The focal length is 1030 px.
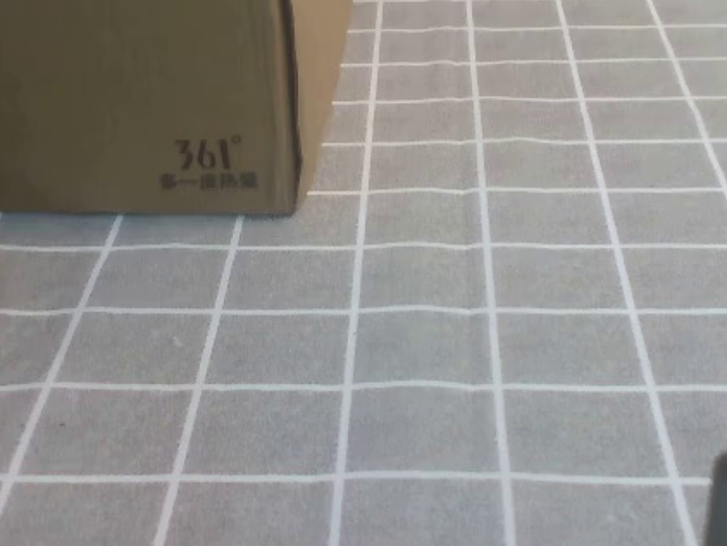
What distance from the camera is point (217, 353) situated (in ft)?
1.140

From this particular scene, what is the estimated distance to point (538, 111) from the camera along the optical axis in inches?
18.86

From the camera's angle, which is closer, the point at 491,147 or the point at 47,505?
the point at 47,505

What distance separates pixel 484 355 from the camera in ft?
1.124

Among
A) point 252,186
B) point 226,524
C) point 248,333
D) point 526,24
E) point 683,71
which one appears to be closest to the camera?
point 226,524

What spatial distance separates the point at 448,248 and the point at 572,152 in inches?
3.59

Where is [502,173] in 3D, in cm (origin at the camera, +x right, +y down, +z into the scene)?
(5.8, -4.2, 43.7)

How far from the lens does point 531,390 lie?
0.329 metres

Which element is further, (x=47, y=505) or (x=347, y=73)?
(x=347, y=73)

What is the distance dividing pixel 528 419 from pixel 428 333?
5.1cm

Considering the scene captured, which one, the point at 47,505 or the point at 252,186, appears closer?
the point at 47,505

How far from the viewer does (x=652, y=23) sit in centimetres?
55.5

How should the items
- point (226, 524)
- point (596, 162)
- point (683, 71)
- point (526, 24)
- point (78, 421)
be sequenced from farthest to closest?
1. point (526, 24)
2. point (683, 71)
3. point (596, 162)
4. point (78, 421)
5. point (226, 524)

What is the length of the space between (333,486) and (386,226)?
0.448 ft

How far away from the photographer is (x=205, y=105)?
38.3cm

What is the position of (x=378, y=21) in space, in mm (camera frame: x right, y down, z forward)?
(8, -135, 565)

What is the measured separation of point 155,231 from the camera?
0.407m

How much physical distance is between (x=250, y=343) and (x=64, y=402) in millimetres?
63

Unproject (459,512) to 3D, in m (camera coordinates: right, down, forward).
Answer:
(0.027, 0.068, 0.288)

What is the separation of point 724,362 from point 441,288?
0.099 meters

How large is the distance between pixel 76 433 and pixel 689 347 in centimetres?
20.0

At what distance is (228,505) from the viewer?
0.293 m

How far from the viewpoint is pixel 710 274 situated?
376 mm
